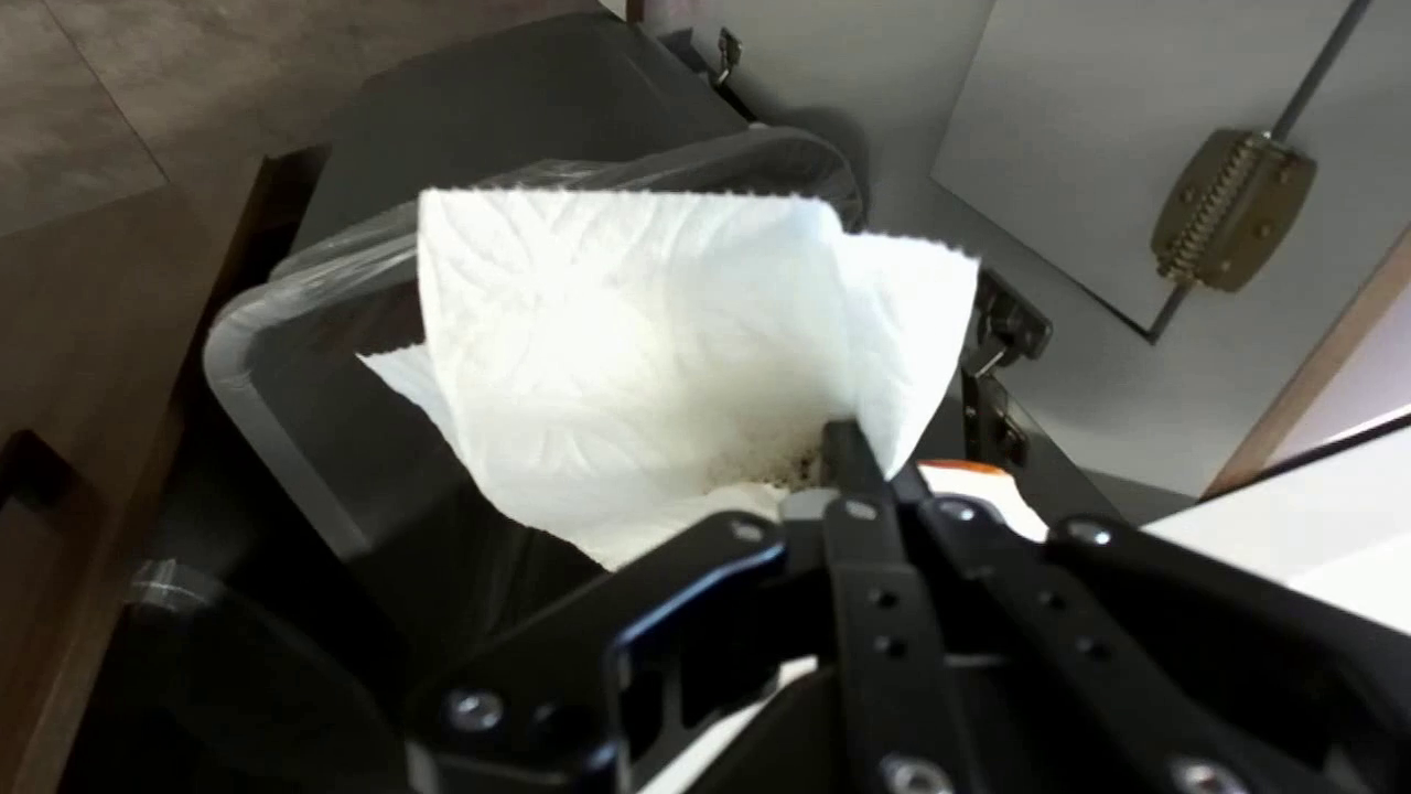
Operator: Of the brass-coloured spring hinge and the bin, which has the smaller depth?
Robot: the brass-coloured spring hinge
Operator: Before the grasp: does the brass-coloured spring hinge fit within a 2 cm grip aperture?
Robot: no
